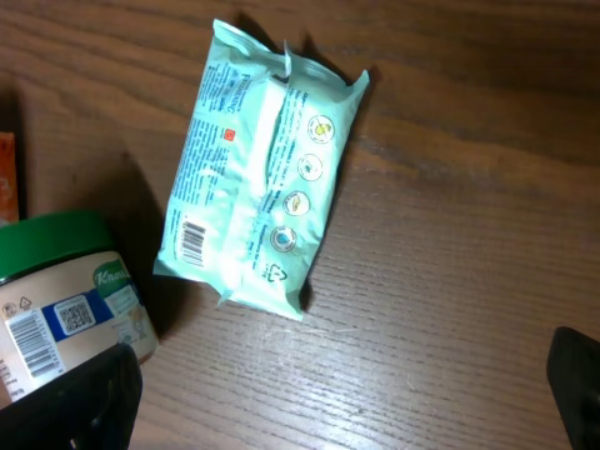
(1) What's the camera's distance to the surface at x=121, y=288?
Solution: 21.4 cm, roughly.
(2) Does the surface at x=520, y=386 fall at a range of less than 8.3 cm from the camera? Reply YES or NO.
Solution: NO
(3) what depth is the surface at x=409, y=43 at
Solution: 18.7 cm or so.
(4) What's the camera's distance to the surface at x=70, y=399?
Solution: Maybe 7.6 cm.
(5) Let me know the depth of the surface at x=398, y=216.
Solution: I'd say 19.8 cm.
(6) From where this photo was taken, how far away is the surface at x=571, y=306?
Solution: It's about 17.9 cm away.
